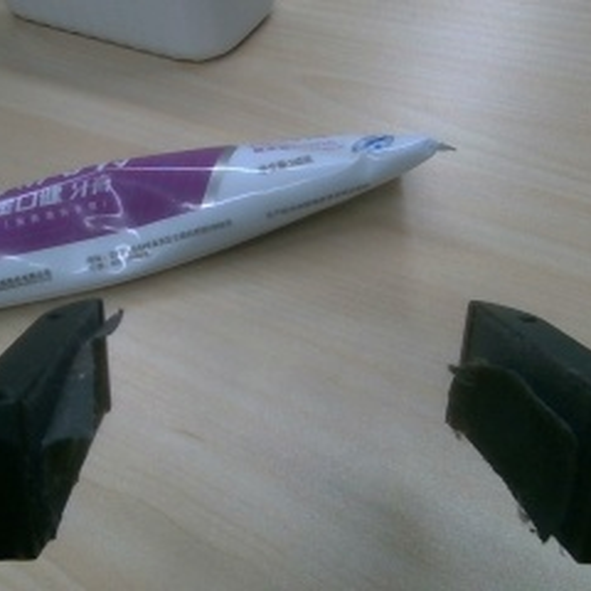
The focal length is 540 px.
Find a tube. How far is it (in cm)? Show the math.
Location: (107, 222)
Opposite edges: (107, 163), (139, 277)
Apparent size = √((139 − 107)² + (277 − 163)²) = 118 px
True size ≈ 3.6 cm
Depth = focal length × true size ÷ apparent size = 540 × 3.6 ÷ 118 = 16.5 cm
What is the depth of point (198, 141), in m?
0.215
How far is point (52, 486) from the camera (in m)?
0.073
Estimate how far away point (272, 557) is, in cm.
12.6
